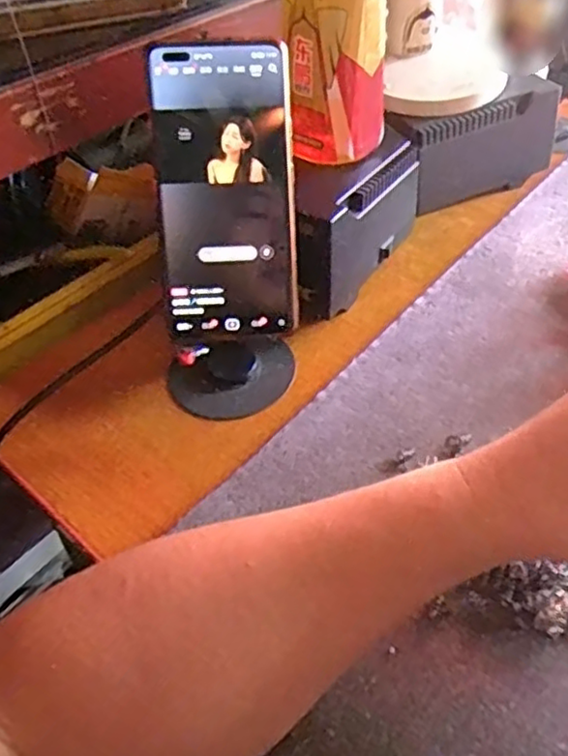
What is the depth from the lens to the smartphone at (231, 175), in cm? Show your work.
Opposite edges: (216, 41), (231, 339)
Physical size parallel to the image plane ≈ 16.8 cm
Size in the image = sqrt((231 - 216)^2 + (339 - 41)^2) = 298 px
Focal length ≈ 670 px
Distance = focal length * physical size / size in the image = 670 * 16.8 / 298 = 37.8 cm
